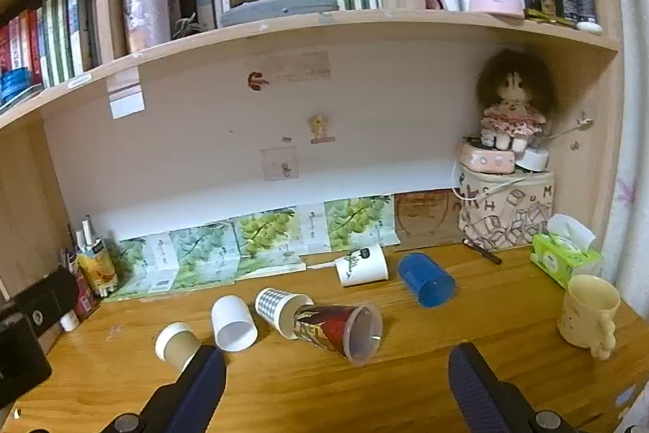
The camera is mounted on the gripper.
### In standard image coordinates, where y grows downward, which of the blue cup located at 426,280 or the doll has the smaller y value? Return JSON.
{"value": "the doll"}

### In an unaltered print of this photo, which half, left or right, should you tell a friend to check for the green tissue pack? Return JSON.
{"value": "right"}

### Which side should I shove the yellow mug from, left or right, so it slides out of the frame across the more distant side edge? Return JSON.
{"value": "right"}

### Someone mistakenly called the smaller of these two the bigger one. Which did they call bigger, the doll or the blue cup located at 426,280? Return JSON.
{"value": "the blue cup"}

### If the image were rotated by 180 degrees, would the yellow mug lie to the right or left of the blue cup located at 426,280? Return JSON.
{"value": "left"}

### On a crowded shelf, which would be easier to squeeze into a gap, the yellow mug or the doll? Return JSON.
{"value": "the yellow mug"}

